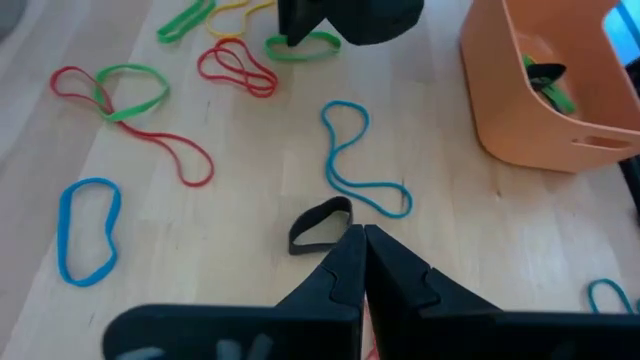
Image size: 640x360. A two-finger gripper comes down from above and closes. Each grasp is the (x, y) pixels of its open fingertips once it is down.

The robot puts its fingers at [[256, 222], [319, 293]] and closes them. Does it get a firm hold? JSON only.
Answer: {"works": false, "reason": "slips"}

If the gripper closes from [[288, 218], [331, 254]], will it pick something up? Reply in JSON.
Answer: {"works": true}

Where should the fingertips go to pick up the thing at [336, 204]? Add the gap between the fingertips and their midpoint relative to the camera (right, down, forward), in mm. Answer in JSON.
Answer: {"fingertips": [[264, 259], [365, 196]], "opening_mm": 89, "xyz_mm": [-3, 30, 233]}

